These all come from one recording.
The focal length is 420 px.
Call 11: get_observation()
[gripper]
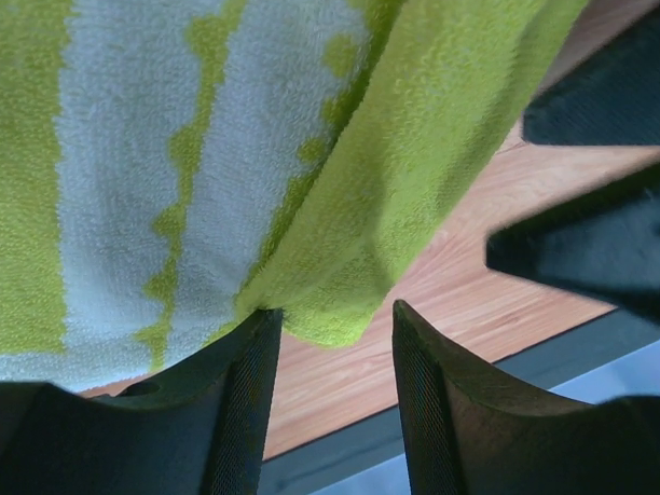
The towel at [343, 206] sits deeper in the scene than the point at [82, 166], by 2.2 cm.
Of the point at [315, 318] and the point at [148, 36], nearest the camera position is the point at [148, 36].
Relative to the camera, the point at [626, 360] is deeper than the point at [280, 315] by 26.1 cm.
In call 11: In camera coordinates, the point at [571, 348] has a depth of 31.9 cm.
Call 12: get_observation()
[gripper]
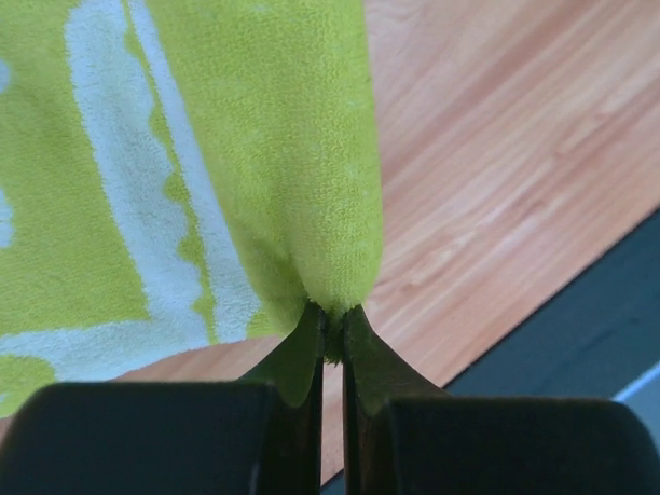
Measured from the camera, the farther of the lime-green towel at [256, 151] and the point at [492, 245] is the point at [492, 245].
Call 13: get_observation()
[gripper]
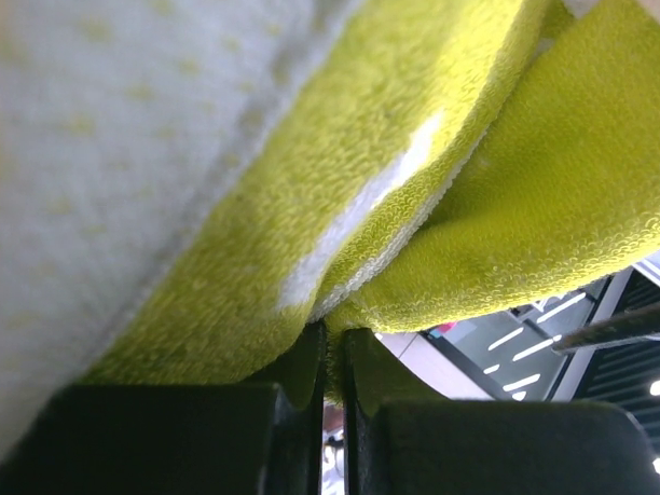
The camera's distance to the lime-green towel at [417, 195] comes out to 9.4 cm.
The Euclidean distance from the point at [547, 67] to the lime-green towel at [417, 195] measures 3.7 cm.
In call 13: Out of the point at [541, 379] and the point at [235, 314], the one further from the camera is the point at [541, 379].
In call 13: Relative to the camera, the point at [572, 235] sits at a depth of 8.1 cm.
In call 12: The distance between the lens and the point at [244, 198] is 14.8 cm.
